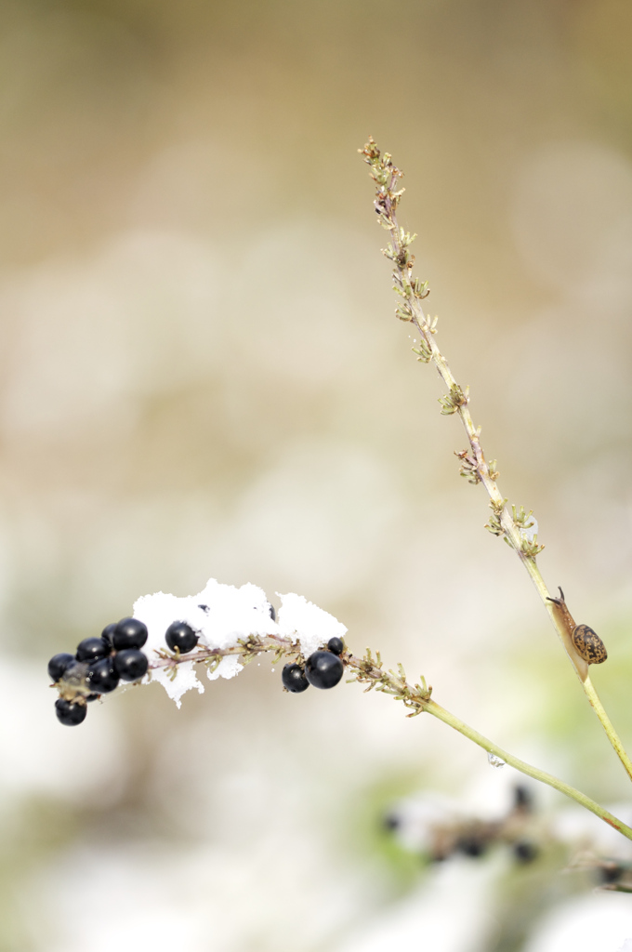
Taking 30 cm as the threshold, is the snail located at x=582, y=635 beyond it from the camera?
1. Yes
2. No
2.
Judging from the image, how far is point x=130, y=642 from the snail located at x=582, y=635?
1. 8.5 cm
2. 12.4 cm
1.
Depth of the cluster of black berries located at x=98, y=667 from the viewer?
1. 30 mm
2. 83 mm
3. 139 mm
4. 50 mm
3.
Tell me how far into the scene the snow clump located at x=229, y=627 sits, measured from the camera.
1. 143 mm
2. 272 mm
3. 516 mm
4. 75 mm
1.
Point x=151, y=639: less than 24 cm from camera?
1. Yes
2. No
1.
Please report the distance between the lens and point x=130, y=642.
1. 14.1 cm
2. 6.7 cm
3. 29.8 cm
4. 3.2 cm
1.
